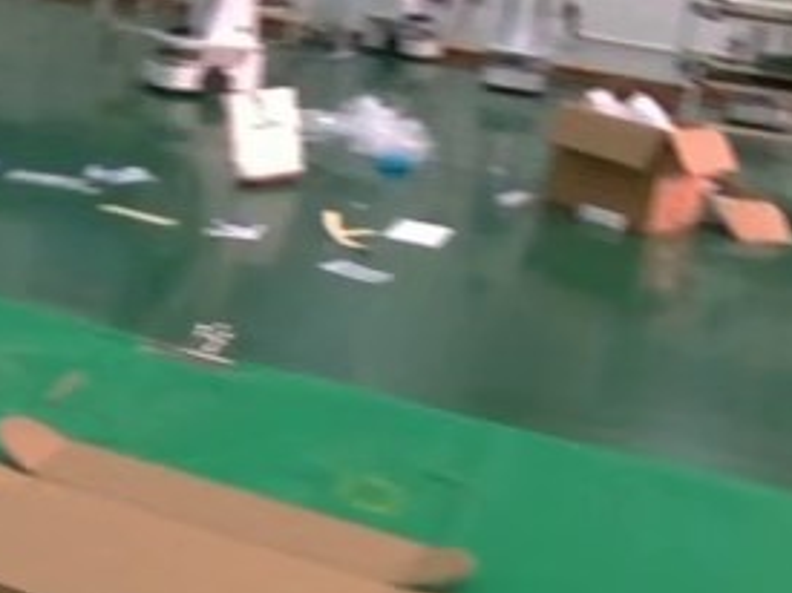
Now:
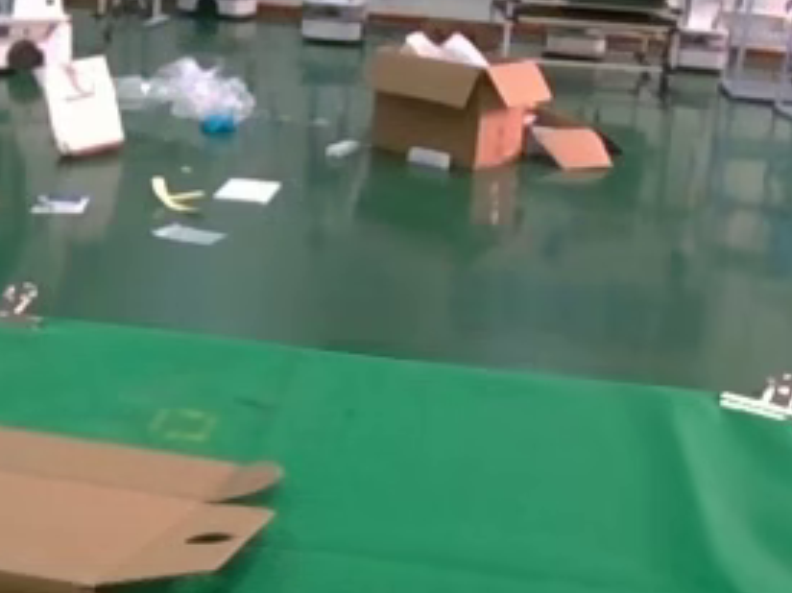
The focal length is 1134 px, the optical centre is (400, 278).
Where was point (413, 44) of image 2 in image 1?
[597, 101]
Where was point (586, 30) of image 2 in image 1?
[772, 99]
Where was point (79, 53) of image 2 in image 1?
[267, 82]
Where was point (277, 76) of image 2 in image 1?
[455, 120]
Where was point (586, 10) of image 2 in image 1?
[775, 79]
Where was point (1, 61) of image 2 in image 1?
[192, 84]
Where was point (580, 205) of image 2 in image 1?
[752, 280]
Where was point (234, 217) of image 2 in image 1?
[402, 258]
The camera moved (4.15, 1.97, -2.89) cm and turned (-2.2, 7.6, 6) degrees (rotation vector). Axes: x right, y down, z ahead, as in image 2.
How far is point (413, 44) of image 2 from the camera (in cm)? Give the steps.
In image 1: (597, 101)
Lens distortion: small
Without the rotation = (597, 101) rotated by (2.2, -7.6, -6) degrees = (424, 47)
Shift in x = 424 - 413 = 11 px
Pixels from centre = 424 - 400 = 24 px
Depth = (focal length * move right - pixels from centre * move ahead) / shift = (1134 * 4.15 - 24 * (-2.89)) / 11 = (4706.1 - (-69.36)) / 11 = 4775.46 / 11 = 434.1 cm
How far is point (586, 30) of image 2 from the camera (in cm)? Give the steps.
In image 1: (772, 99)
Lens distortion: small
Without the rotation = (772, 99) rotated by (2.2, -7.6, -6) degrees = (592, 31)
Shift in x = 592 - 586 = 6 px, too small to triangulate
Depth by eye: about 634.0 cm
